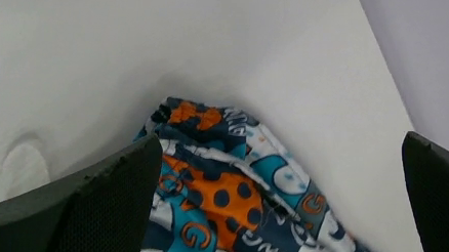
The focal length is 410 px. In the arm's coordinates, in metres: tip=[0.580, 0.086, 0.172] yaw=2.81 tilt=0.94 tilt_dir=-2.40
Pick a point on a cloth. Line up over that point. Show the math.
Cloth: pixel (251, 234)
Going straight down, the gripper lands at: (150, 97)
Gap right in the image ~ 0.056 m
Gap up in the image ~ -0.097 m
Image right, in the arm's axes = (cos(yaw), sin(yaw)) = (cos(2.81), sin(2.81)) = (-0.946, 0.326)
Image up, in the arm's axes = (-sin(yaw), cos(yaw)) = (-0.326, -0.946)
Move = gap right * image right + gap up * image up = 0.056 * (-0.946, 0.326) + (-0.097) * (-0.326, -0.946) = (-0.021, 0.110) m
New position = tip + move = (0.580, 0.086) + (-0.021, 0.110) = (0.559, 0.196) m
Distance to move = sqrt((-0.021)**2 + 0.110**2) = 0.112 m
Already lined up (within 0.02 m)? 0.112 >= 0.02, so no
